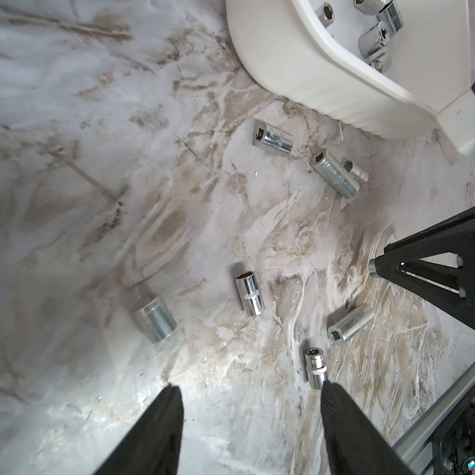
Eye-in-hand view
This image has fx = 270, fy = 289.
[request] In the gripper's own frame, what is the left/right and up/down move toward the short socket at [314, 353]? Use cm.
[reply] 4.7cm right and 7.4cm down
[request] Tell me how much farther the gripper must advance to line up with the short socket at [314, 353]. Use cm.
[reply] approx. 8.7cm
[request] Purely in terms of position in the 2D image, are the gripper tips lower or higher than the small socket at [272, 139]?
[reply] lower
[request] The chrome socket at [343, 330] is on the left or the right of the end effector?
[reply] right
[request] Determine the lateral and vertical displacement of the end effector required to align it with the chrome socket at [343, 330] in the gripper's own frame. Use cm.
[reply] 7.3cm right and 6.6cm down
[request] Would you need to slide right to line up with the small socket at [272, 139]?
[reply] yes
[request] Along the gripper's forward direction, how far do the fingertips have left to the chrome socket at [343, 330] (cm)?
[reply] approx. 10.1cm
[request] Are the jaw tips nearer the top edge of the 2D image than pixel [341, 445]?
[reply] yes
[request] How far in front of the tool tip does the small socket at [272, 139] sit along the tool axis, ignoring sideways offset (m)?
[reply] approx. 0.127m
